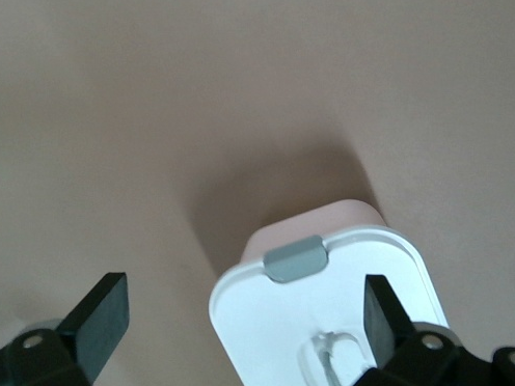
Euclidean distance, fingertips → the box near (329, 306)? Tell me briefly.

Looks like 29.3cm.

